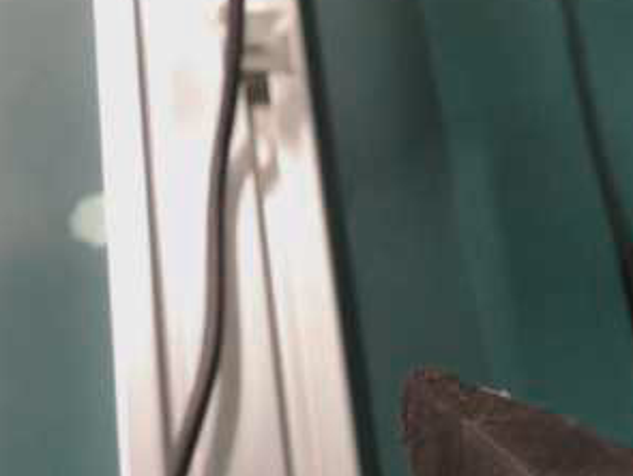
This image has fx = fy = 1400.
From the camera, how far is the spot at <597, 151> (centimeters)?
43.1 cm

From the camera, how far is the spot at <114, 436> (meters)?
0.372 m

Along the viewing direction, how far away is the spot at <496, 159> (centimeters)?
42.6 cm

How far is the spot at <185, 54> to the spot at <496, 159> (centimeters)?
9.8 cm

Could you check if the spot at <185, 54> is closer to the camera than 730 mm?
yes

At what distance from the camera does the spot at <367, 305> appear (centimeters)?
39.9 cm

